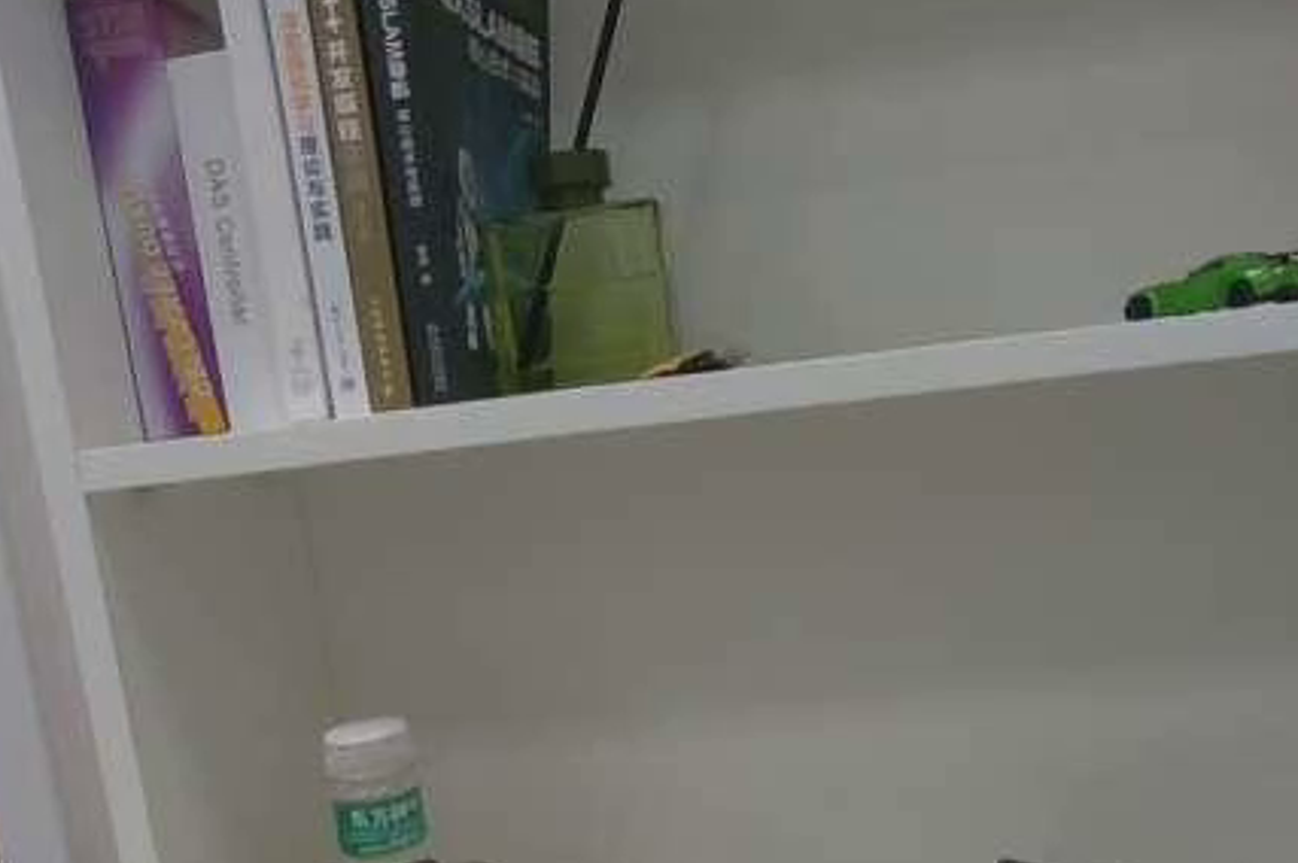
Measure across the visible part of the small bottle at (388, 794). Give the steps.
Physical size ~ 4.0 cm
Edge pixels: (332, 800), (419, 792)
Apparent size = sqrt((419 - 332)**2 + (800 - 792)**2) = 87 px
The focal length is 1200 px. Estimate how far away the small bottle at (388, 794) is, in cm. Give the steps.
Distance from the camera = focal length * physical size / apparent size = 1200 * 4.0 / 87 = 55.2 cm
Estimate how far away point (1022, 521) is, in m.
0.715
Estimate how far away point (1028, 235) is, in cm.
68.4
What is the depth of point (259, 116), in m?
0.531
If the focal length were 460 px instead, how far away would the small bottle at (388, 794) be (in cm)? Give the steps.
Distance from the camera = focal length * physical size / apparent size = 460 * 4.0 / 87 = 21.1 cm
